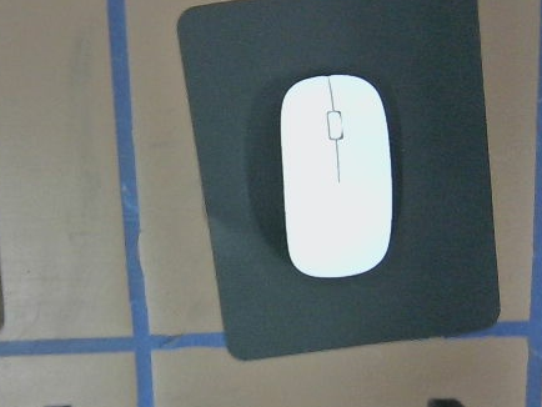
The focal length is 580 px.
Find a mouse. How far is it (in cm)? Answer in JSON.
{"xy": [335, 136], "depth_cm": 30.5}
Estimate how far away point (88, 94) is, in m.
0.326
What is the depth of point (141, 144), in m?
0.330
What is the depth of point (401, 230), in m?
0.336
